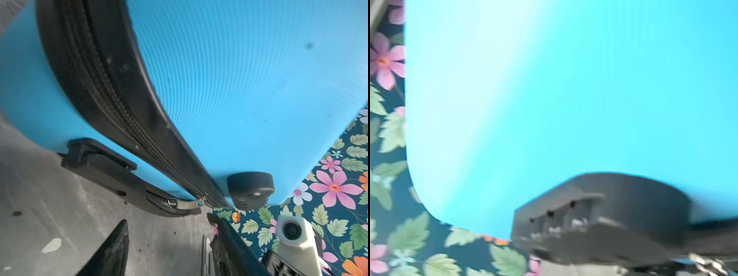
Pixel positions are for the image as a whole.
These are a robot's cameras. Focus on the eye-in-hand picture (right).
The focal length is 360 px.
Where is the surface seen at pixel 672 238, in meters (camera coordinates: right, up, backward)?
(0.024, -0.019, -0.068)

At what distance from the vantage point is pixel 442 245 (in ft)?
2.298

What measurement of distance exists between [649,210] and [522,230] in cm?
4.9

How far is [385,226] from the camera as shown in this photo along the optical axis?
0.680 m

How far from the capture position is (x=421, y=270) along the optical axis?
2.228ft

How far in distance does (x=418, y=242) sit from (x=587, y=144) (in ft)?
2.243

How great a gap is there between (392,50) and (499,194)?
71.4 cm

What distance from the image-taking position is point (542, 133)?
2.94 inches

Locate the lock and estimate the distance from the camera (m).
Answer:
(601, 215), 0.069 m

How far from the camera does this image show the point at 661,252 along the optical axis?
0.237 ft

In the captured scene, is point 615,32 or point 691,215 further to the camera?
point 691,215

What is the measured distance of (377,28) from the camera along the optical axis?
2.485 ft

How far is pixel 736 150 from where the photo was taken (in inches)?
2.19

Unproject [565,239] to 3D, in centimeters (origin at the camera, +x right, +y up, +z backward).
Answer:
(0.3, -2.3, -8.6)

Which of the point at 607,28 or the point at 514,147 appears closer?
the point at 607,28

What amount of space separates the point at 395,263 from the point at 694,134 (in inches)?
27.75

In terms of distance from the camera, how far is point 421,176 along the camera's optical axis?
165 millimetres
